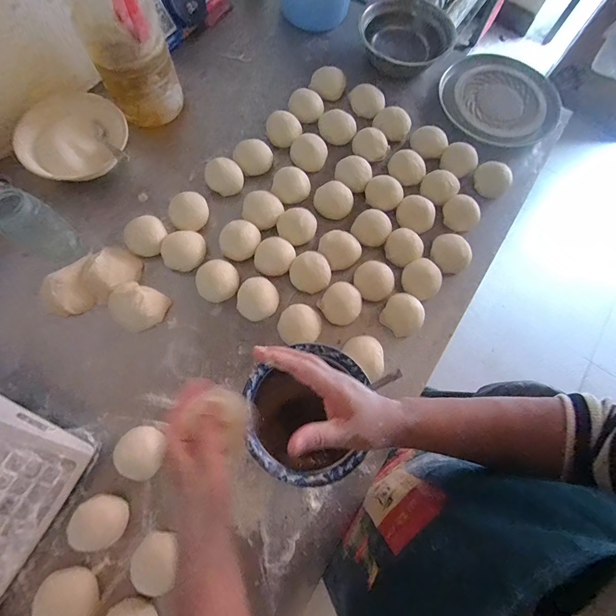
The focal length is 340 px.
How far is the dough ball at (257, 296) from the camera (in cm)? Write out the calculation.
Edge pixels: (257, 276), (257, 322)
True size: about 7.1 cm
Apparent size = 322 - 276 = 46 px
Depth = focal length * true size / apparent size = 340 * 7.1 / 46 = 52.5 cm
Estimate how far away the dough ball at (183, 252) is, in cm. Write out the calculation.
Edge pixels: (160, 251), (206, 251)
True size: about 7.3 cm
Apparent size = 206 - 160 = 46 px
Depth = focal length * true size / apparent size = 340 * 7.3 / 46 = 54.0 cm
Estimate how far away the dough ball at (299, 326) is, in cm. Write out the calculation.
Edge pixels: (277, 324), (322, 324)
True size: about 6.8 cm
Apparent size = 322 - 277 = 45 px
Depth = focal length * true size / apparent size = 340 * 6.8 / 45 = 51.4 cm
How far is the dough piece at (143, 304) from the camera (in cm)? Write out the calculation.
Edge pixels: (110, 293), (162, 321)
True size: about 8.9 cm
Apparent size = sqrt((162 - 110)^2 + (321 - 293)^2) = 59 px
Depth = focal length * true size / apparent size = 340 * 8.9 / 59 = 51.3 cm
